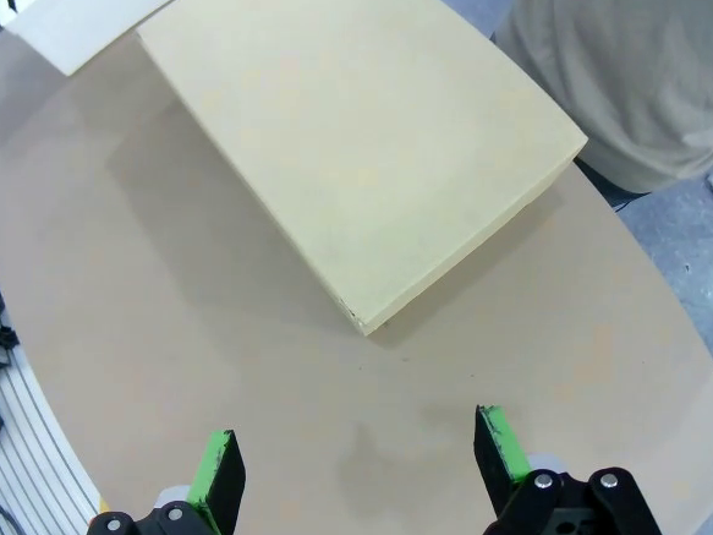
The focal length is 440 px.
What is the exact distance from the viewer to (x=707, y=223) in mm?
1270

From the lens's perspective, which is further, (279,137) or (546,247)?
(546,247)

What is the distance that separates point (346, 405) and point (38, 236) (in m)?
0.405

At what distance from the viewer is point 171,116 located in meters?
0.449

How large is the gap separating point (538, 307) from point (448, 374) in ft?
0.340

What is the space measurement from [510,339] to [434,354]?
7.1 centimetres

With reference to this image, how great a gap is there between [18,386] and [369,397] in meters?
0.564

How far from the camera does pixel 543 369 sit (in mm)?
373

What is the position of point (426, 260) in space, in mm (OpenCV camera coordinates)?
(44, -5, 278)

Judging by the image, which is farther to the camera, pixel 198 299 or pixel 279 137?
pixel 198 299

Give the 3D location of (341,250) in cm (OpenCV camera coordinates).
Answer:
(-0.9, -1.1, 28.3)

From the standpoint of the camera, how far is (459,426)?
0.367 metres

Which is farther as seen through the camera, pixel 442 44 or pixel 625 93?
pixel 625 93

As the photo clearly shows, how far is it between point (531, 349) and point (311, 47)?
0.318 meters

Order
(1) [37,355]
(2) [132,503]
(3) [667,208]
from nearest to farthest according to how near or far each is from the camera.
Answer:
(2) [132,503] < (1) [37,355] < (3) [667,208]

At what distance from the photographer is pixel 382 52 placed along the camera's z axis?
1.025 feet

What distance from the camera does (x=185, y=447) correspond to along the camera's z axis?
377mm

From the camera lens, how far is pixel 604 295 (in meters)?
0.383

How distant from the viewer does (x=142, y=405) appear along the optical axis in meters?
0.387

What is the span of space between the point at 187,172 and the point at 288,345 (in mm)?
208

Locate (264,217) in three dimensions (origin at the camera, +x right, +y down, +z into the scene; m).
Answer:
(-0.087, -0.048, 0.416)

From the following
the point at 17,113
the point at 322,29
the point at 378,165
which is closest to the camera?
the point at 378,165

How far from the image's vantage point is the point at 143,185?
0.433 m
